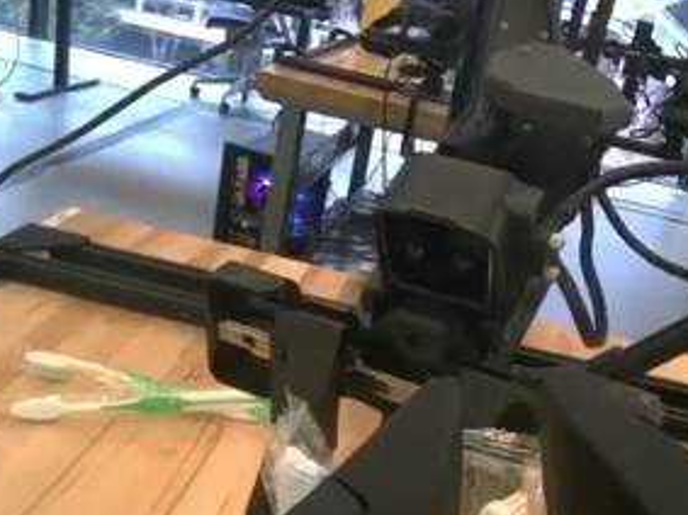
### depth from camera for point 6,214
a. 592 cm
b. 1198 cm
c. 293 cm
c

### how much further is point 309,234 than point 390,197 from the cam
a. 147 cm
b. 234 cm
b

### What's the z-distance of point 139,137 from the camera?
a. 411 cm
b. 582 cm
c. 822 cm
a

